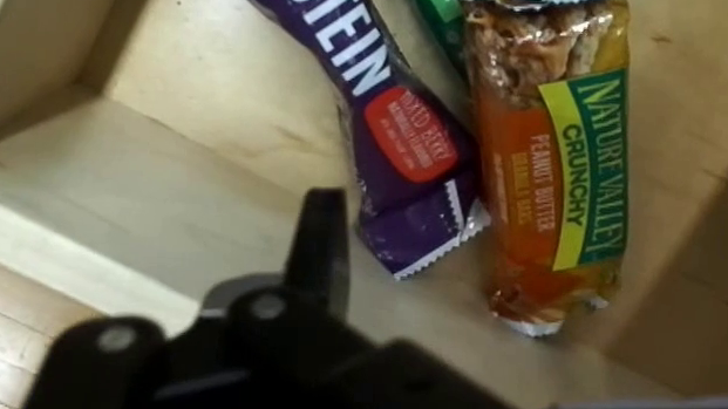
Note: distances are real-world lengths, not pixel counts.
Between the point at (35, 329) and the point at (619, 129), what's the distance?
roughly 1012 millimetres
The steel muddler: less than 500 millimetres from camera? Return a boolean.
I don't see a steel muddler.
